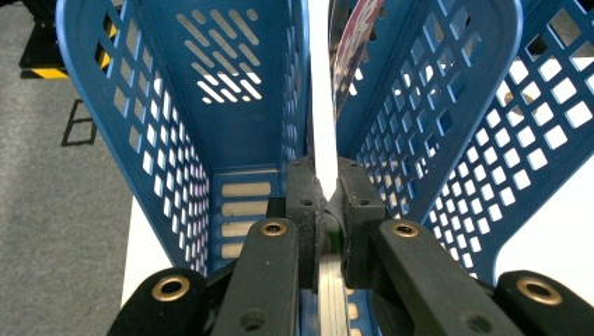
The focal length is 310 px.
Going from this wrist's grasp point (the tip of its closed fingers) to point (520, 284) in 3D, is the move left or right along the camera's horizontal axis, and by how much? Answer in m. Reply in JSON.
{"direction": "right", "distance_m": 0.034}

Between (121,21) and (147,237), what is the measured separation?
0.838 feet

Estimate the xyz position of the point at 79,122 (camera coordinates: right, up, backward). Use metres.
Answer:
(-0.782, 0.165, -1.083)

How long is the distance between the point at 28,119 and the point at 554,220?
4.861 feet

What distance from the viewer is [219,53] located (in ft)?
0.694

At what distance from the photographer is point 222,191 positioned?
0.362 meters

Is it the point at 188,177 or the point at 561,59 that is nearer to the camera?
the point at 561,59

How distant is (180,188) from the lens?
0.227 metres

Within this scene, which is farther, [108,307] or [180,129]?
[108,307]

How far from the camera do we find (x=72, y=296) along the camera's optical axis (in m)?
0.839

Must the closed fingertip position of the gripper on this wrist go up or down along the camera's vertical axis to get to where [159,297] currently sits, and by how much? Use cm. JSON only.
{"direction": "down", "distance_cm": 1.7}

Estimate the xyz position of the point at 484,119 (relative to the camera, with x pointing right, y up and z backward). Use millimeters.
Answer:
(157, 41, -253)

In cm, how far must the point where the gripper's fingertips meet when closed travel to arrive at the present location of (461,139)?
8.7

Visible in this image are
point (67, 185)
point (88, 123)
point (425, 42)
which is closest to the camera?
point (425, 42)

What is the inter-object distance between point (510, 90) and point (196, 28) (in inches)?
8.90

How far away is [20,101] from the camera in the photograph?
1112 mm

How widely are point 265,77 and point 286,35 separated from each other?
60 mm

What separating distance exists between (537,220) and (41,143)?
1363mm

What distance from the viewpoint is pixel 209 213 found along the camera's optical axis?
0.335 meters

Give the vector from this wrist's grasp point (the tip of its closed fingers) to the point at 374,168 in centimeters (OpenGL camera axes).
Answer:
(6.2, 0.7, -16.5)

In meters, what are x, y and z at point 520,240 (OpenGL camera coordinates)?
(0.269, -0.087, -0.363)

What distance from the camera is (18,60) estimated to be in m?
1.198

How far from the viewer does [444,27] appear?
6.37 inches

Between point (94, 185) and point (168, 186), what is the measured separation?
96.8cm

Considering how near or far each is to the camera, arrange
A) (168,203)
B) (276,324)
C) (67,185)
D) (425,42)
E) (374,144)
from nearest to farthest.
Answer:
(276,324)
(425,42)
(168,203)
(374,144)
(67,185)

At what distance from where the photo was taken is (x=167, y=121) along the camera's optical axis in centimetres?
20.7

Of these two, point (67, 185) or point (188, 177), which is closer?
point (188, 177)
